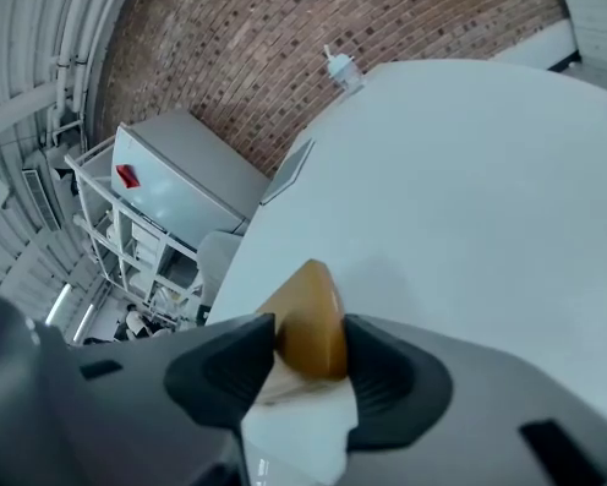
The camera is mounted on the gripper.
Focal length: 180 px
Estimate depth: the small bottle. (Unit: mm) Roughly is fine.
approx. 485 mm
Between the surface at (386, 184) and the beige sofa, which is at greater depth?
no beige sofa visible
